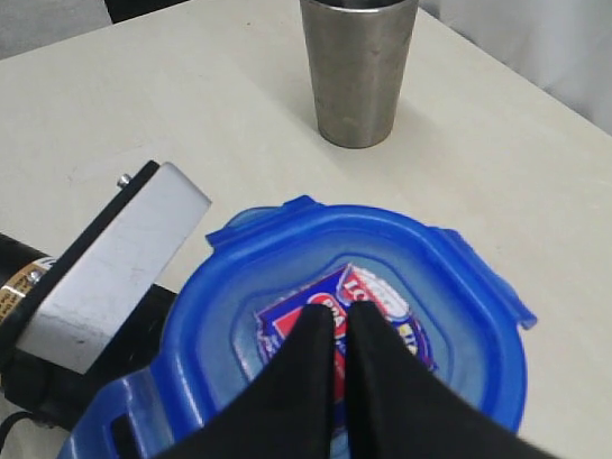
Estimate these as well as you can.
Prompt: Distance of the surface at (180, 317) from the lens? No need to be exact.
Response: 145 mm

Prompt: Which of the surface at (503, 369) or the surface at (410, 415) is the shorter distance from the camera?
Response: the surface at (410, 415)

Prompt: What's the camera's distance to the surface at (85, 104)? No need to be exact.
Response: 496 mm

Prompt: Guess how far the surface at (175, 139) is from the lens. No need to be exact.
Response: 461 mm

